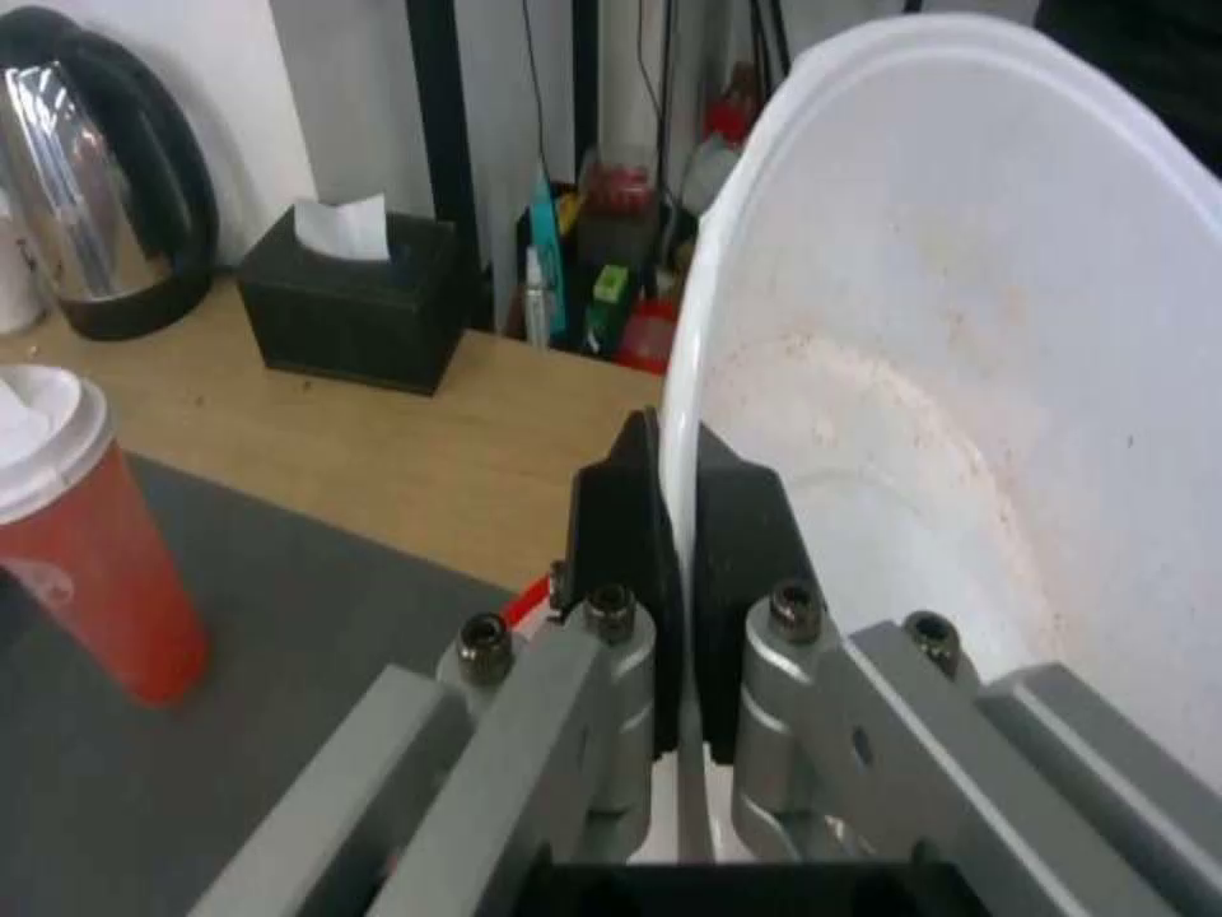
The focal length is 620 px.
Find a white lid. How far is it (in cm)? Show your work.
Pixel: (57, 431)
Edges: (56, 368), (56, 497)
Span in the image = 497 − 368 = 129 px
Actual span ≈ 7.7 cm
Distance = focal length × actual span / span in the image = 620 × 7.7 / 129 = 37.0 cm
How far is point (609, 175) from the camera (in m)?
1.193
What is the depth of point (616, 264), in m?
1.185
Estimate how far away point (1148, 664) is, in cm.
18.4
